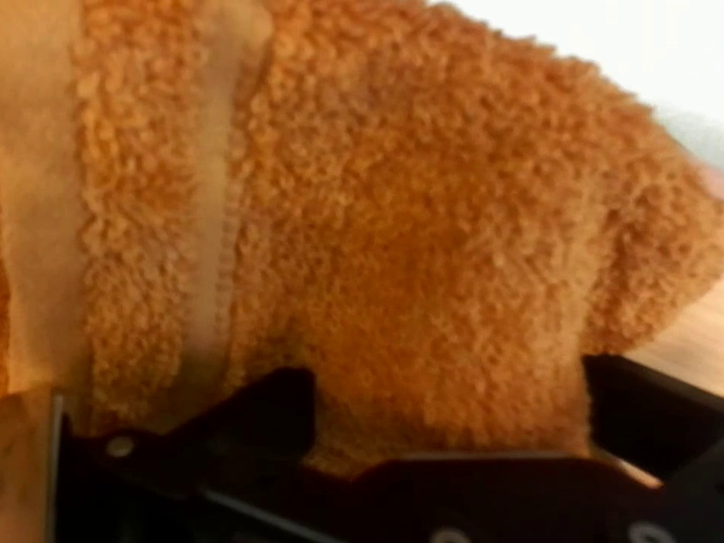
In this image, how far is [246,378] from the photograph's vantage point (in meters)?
0.119

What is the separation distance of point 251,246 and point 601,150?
6.8 cm

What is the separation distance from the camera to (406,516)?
0.074 meters

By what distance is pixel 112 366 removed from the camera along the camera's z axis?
11.0 centimetres

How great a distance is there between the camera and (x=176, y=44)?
8.9 centimetres

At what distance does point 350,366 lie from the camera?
116 mm

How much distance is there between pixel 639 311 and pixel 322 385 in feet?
0.221

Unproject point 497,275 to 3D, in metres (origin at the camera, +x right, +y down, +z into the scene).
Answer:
(0.025, 0.001, 0.104)

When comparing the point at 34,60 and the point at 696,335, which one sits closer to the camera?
the point at 34,60

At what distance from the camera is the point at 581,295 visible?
0.363 ft

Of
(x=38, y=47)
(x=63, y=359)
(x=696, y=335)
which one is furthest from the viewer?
(x=696, y=335)

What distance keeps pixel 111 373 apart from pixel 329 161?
0.062 meters

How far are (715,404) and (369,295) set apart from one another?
0.220ft

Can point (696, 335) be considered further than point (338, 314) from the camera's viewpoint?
Yes

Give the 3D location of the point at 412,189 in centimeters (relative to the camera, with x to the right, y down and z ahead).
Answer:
(0.9, -1.5, 10.5)

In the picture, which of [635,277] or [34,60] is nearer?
[34,60]

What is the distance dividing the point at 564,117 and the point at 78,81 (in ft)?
0.275

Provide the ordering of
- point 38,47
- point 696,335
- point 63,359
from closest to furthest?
point 38,47
point 63,359
point 696,335

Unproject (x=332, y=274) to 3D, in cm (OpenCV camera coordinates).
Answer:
(-0.6, 0.1, 11.3)

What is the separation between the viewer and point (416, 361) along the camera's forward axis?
11.1 cm

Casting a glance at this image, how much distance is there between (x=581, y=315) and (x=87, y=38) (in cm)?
10.3

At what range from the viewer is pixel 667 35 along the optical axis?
0.715m

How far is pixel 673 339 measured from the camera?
0.474 ft
